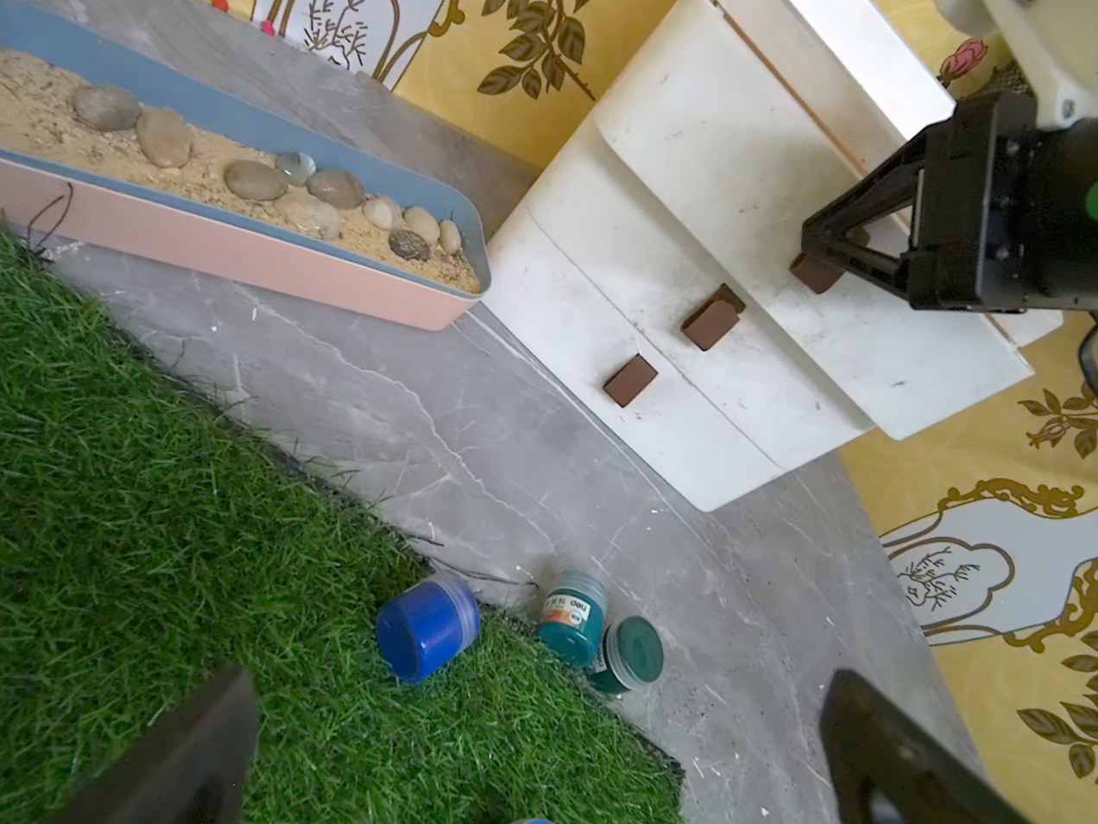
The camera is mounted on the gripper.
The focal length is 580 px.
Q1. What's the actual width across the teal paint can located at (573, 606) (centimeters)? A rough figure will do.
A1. 3 centimeters or so.

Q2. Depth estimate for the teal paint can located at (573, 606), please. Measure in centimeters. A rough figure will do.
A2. 30 centimeters, roughly.

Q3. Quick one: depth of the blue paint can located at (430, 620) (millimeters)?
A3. Around 241 millimeters.

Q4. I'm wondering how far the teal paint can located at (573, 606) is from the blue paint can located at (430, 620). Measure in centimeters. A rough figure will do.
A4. Close to 9 centimeters.

